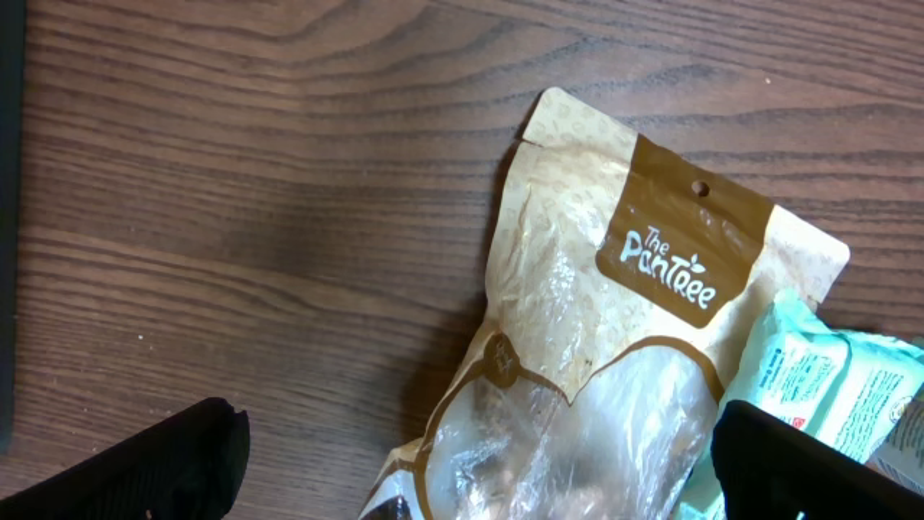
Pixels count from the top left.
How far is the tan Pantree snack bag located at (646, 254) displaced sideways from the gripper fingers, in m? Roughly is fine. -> right by 0.07 meters
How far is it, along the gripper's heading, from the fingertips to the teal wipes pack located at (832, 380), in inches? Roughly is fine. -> 3 inches
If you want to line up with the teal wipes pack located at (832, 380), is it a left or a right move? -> right
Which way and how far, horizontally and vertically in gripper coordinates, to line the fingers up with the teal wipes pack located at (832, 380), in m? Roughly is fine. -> right by 0.15 meters / down by 0.05 meters
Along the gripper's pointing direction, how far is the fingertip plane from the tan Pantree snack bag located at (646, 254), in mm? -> 94 millimeters
